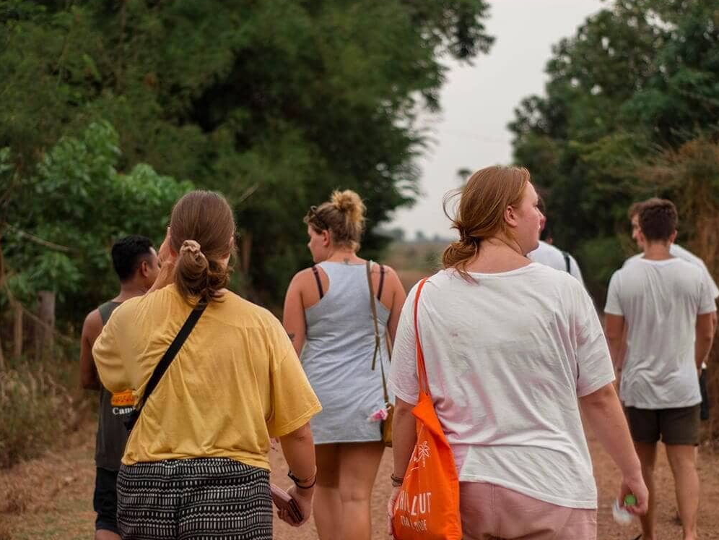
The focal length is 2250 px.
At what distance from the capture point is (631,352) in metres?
13.1

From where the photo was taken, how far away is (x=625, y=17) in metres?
43.8

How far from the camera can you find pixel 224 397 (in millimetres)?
6870

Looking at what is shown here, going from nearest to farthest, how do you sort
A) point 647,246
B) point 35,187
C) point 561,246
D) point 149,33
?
point 647,246 < point 35,187 < point 149,33 < point 561,246

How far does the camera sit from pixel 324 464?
11461mm

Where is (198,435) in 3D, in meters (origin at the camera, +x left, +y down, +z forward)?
(0.48, 0.50, 6.79)

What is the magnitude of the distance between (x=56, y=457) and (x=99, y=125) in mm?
5018

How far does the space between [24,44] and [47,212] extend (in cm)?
366

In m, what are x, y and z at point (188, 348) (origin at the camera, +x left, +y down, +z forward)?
(0.52, 0.24, 6.87)

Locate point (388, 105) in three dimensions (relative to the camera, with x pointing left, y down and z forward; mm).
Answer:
(-621, -3586, 49062)

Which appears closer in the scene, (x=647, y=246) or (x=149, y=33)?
(x=647, y=246)

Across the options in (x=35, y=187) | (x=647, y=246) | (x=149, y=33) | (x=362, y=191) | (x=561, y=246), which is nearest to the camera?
(x=647, y=246)

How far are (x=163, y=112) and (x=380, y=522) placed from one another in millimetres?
19116

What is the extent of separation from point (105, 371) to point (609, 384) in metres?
1.61

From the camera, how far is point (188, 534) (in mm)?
6632

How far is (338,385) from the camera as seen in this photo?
1124cm

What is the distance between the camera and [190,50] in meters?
36.0

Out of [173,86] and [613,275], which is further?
[173,86]

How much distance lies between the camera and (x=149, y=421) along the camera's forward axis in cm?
686

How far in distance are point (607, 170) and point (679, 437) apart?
55.9 feet

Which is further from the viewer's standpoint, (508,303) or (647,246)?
(647,246)

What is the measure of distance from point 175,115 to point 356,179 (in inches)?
504

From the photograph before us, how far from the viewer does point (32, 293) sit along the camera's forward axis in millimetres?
22597
